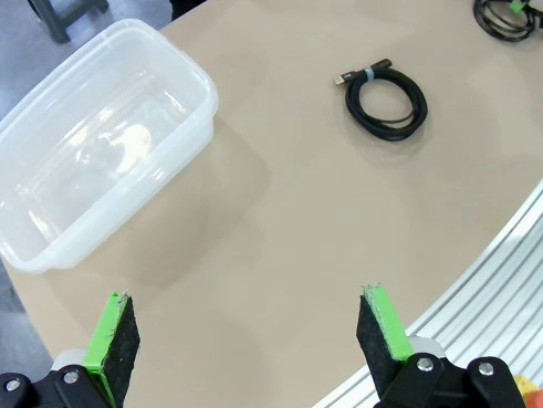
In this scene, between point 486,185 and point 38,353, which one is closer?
point 486,185

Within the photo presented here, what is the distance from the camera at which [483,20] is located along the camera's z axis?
23.96 inches

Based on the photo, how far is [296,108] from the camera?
570 mm

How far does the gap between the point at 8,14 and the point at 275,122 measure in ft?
7.363

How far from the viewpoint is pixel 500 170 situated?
53.4 centimetres

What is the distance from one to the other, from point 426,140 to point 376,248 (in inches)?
6.98

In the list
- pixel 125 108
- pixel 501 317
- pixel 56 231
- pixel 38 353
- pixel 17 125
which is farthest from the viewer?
pixel 38 353

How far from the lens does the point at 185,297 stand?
0.499 metres

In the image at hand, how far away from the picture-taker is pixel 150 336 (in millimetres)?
486

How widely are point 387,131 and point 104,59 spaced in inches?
16.11

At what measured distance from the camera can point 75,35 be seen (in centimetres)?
174.4

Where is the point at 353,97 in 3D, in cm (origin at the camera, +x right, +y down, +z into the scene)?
(11.7, -15.0, 55.0)

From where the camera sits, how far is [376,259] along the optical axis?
0.506 m

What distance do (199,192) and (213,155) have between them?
58 mm

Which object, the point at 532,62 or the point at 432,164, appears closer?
the point at 432,164

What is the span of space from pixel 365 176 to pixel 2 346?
1580mm

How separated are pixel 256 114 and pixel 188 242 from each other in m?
0.207

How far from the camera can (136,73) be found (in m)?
0.569

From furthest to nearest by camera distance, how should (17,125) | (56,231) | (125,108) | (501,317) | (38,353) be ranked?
(38,353), (501,317), (125,108), (56,231), (17,125)

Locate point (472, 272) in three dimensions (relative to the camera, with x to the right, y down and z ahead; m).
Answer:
(0.351, 0.119, 0.632)

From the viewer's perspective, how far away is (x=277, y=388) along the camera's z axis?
46.3 cm

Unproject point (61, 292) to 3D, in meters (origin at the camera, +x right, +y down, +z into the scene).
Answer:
(-0.294, 0.127, 0.503)

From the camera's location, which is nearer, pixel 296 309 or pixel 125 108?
pixel 296 309
